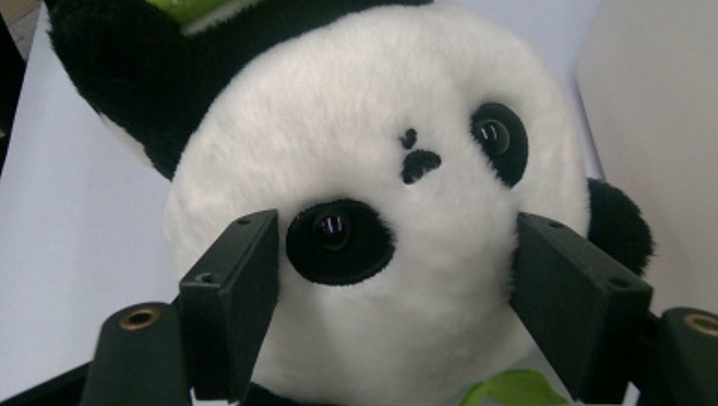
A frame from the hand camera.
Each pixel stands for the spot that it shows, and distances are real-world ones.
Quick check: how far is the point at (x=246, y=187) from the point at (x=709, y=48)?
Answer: roughly 14.7 centimetres
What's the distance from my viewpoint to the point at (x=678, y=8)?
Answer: roughly 14.0 centimetres
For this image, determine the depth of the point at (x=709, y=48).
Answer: roughly 12.6 centimetres
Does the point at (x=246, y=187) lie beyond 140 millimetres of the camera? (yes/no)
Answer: no
